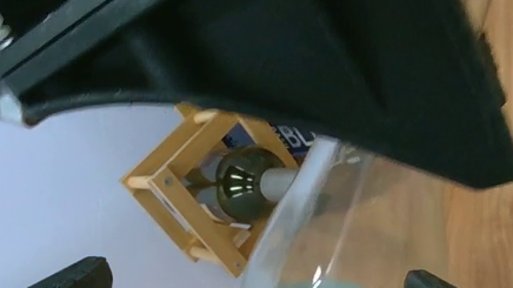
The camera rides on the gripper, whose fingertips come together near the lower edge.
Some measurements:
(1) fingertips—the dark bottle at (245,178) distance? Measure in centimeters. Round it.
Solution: 30
